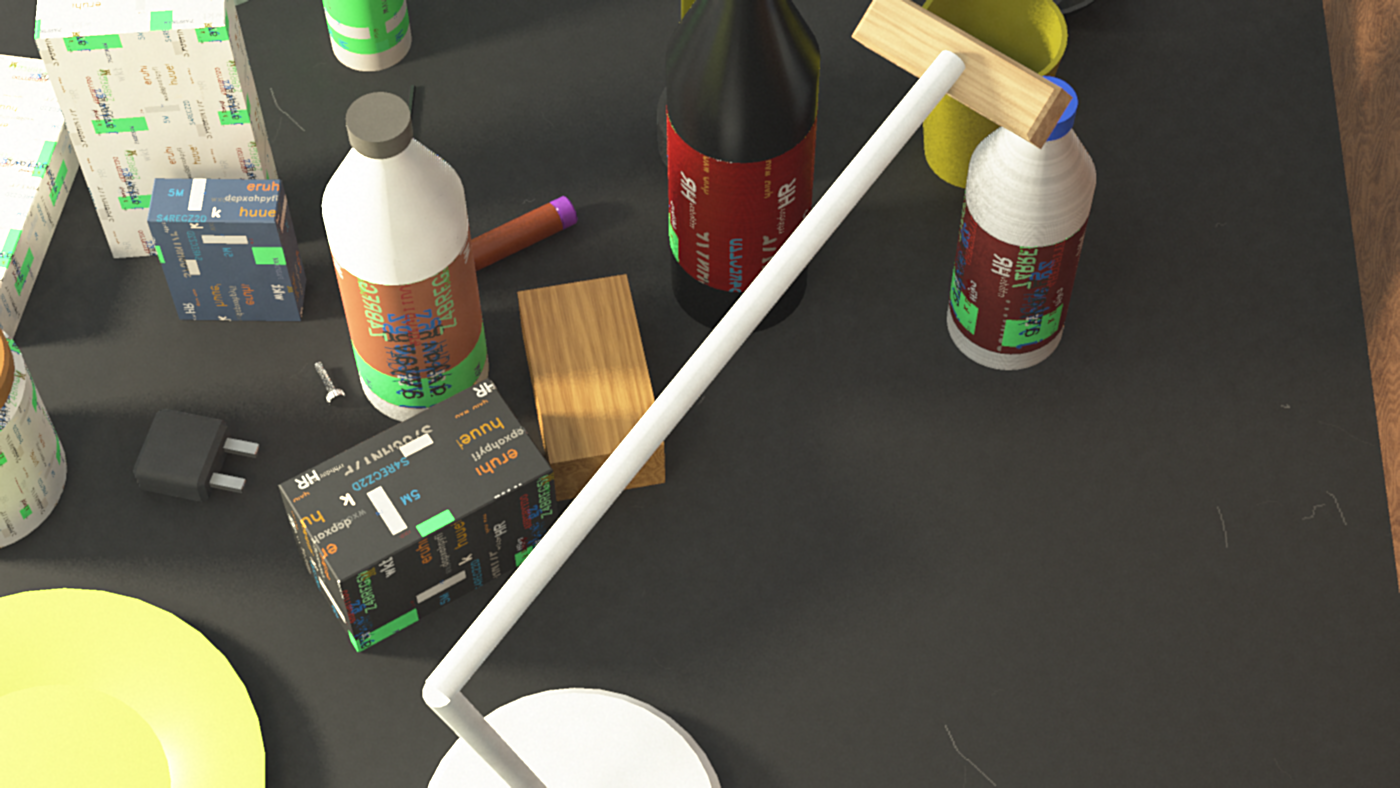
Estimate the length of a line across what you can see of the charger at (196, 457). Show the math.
Real size ≈ 4.4 cm
Endpoints: (188, 498), (204, 417)
Size in pixels = √((204 - 188)² + (498 - 417)²) = 83 px
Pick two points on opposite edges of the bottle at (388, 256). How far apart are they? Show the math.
Real size ≈ 6.8 cm
Endpoints: (335, 268), (470, 238)
Size in pixels = √((470 - 335)² + (268 - 238)²) = 138 px
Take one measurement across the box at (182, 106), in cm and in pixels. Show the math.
Real size ≈ 10.0 cm
Endpoints: (69, 134), (255, 88)
Size in pixels = √((255 - 69)² + (134 - 88)²) = 192 px
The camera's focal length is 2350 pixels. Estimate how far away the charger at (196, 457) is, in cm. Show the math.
Distance = focal length · real size / size in pixels = 2350 · 4.4 / 83 = 124.6 cm
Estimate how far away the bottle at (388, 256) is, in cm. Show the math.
Distance = focal length · real size / size in pixels = 2350 · 6.8 / 138 = 115.8 cm
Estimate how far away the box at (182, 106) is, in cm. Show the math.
Distance = focal length · real size / size in pixels = 2350 · 10.0 / 192 = 122.4 cm
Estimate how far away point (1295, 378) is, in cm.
127.4
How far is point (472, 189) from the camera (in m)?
1.345
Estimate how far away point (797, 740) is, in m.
1.160
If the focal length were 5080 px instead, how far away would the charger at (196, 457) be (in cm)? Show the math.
Distance = focal length · real size / size in pixels = 5080 · 4.4 / 83 = 269.3 cm
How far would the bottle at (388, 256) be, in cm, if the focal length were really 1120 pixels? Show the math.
Distance = focal length · real size / size in pixels = 1120 · 6.8 / 138 = 55.2 cm
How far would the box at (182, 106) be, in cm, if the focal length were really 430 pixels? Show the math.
Distance = focal length · real size / size in pixels = 430 · 10.0 / 192 = 22.4 cm
